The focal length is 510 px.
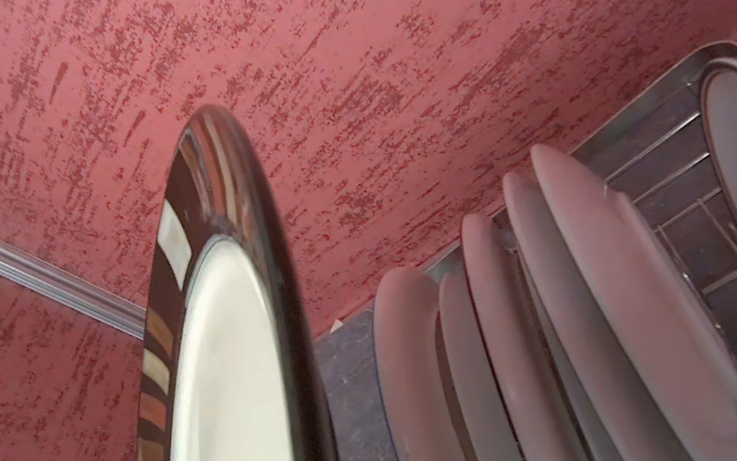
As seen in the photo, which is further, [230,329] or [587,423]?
[587,423]

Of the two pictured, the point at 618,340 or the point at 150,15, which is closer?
the point at 618,340

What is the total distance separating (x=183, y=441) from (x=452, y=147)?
1.443ft

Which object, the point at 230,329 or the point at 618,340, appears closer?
the point at 230,329

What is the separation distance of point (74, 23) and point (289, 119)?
0.228 meters

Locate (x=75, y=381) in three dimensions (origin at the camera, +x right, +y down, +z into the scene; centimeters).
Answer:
(-44.8, 21.4, 74.0)

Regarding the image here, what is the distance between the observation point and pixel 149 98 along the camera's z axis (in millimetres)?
540

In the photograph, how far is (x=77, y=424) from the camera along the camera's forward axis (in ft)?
2.346

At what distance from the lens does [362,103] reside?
1.763ft

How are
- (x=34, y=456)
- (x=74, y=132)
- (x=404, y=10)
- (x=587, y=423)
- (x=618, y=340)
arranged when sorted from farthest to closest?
1. (x=34, y=456)
2. (x=74, y=132)
3. (x=404, y=10)
4. (x=587, y=423)
5. (x=618, y=340)

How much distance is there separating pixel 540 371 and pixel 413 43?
339 millimetres

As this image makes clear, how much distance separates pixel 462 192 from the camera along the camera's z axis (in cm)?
62.1

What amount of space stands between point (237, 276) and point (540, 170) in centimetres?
16.2

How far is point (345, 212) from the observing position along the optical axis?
2.133ft

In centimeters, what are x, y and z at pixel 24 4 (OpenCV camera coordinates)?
(-33.4, -20.4, 46.9)

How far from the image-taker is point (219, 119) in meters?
0.121

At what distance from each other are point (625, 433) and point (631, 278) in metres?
0.056

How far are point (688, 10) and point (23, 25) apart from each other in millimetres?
613

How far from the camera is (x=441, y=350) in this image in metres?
0.306

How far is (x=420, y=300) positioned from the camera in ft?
1.090

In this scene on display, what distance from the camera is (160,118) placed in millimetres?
557

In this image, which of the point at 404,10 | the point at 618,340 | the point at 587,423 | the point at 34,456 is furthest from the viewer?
the point at 34,456

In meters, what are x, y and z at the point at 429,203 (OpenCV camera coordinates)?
(0.070, -0.030, 0.636)
